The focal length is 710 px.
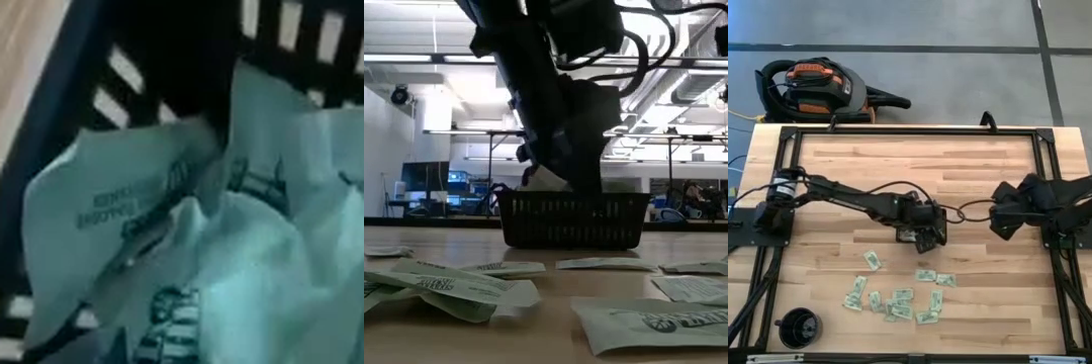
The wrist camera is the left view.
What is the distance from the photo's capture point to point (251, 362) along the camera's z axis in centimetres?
10.1

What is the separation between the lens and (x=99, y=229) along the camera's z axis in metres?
0.110

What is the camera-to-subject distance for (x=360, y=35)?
4.35 inches

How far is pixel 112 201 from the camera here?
0.111m

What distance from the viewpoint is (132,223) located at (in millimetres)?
114

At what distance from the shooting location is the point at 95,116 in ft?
0.371

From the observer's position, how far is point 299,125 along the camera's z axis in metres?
0.117

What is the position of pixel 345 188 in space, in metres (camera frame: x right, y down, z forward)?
(0.026, 0.001, 0.110)

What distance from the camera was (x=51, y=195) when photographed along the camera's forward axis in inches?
4.01

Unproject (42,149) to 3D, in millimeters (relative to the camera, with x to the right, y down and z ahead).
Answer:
(-20, -4, 105)

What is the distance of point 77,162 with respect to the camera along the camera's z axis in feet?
0.346

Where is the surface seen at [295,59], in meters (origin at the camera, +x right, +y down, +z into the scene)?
(0.019, -0.021, 0.121)
